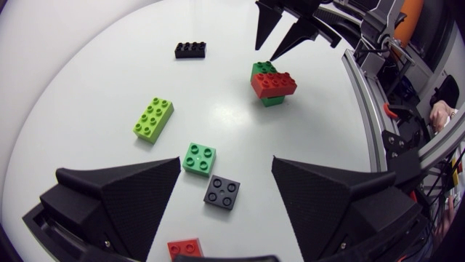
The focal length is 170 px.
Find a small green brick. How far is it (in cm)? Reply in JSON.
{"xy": [199, 158], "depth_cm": 18.1}
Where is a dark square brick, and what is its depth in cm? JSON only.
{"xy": [222, 192], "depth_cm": 16.1}
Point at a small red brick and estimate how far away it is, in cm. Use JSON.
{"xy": [184, 249], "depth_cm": 12.2}
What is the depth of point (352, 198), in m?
0.04
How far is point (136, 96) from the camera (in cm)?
25.9
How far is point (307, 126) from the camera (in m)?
0.23
